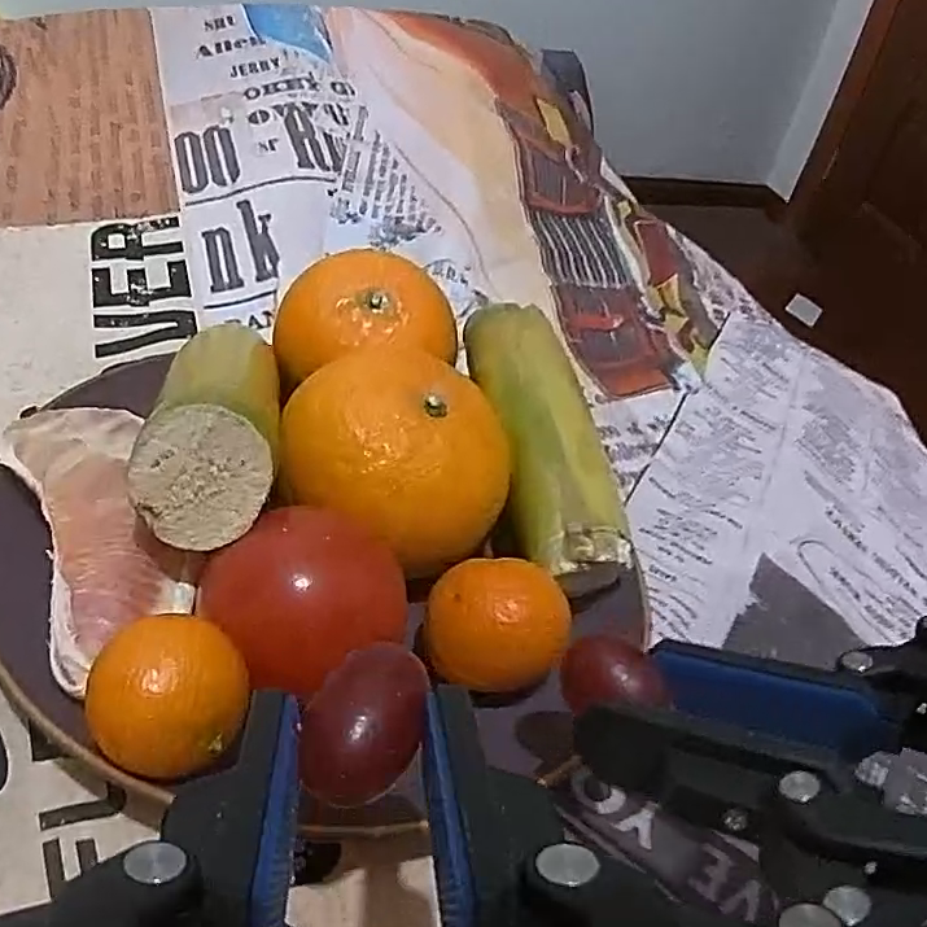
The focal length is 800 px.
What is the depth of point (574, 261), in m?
0.372
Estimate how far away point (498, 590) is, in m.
0.188
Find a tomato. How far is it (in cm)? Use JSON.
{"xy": [361, 729], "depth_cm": 11.4}
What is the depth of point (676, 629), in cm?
23.4
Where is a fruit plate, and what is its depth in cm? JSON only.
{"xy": [8, 565], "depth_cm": 18.5}
